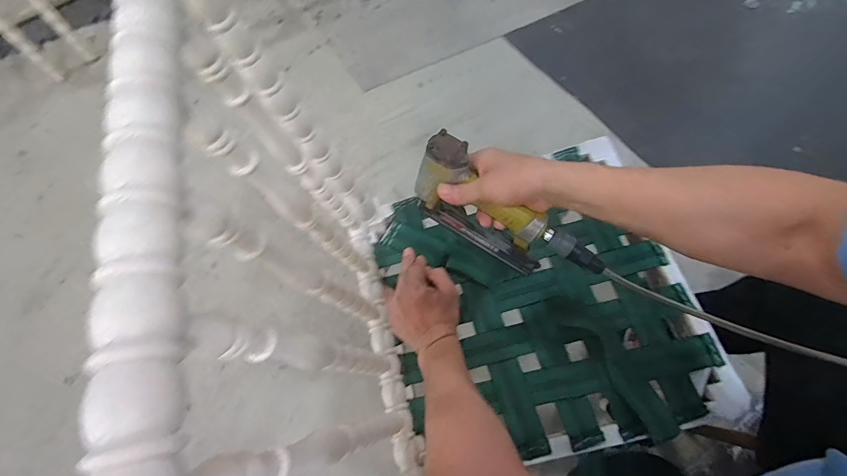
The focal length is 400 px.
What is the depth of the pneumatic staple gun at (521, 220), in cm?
50.7
